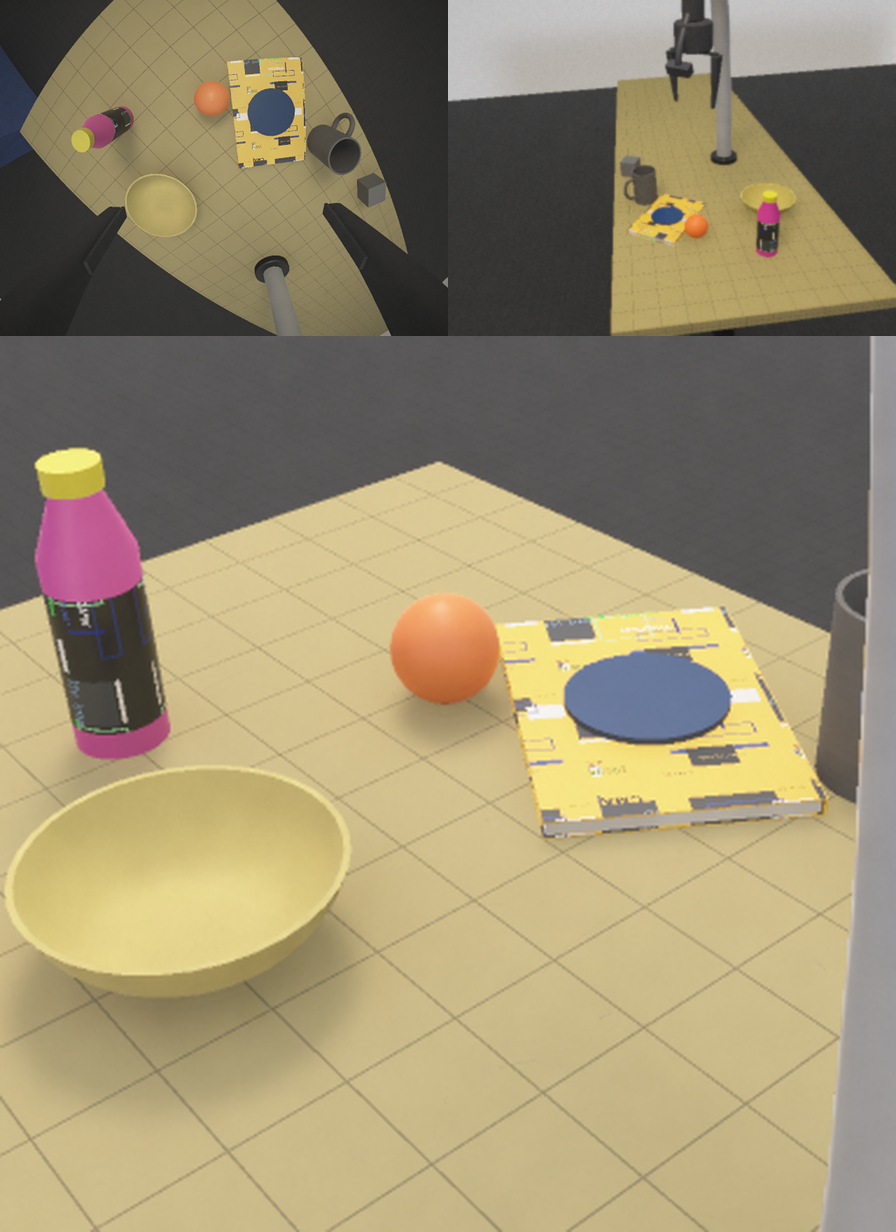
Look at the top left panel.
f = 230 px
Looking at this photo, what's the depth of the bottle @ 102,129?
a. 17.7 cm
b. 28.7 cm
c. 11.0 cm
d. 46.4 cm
b
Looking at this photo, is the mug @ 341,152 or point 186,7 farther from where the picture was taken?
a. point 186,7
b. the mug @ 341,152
b
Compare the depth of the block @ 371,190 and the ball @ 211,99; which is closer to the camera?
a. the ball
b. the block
a
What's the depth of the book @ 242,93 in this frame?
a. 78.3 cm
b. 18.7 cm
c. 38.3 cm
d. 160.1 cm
c
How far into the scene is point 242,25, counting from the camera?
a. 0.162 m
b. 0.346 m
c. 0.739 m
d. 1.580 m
b
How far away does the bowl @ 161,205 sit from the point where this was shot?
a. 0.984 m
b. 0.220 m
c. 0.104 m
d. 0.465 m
d
